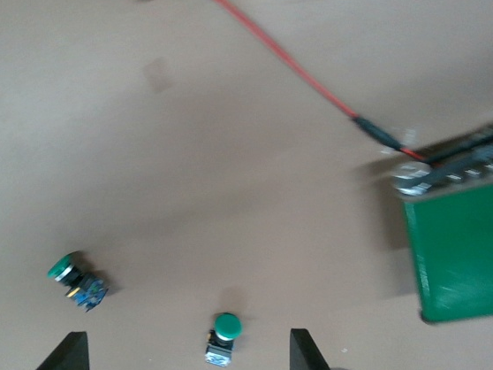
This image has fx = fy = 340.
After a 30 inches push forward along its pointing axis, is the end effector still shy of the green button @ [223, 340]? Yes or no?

no

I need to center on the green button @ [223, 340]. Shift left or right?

Confirmed: right.

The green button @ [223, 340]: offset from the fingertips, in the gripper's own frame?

Move 1.0 inches to the right, 5.7 inches down and 11.6 inches forward.

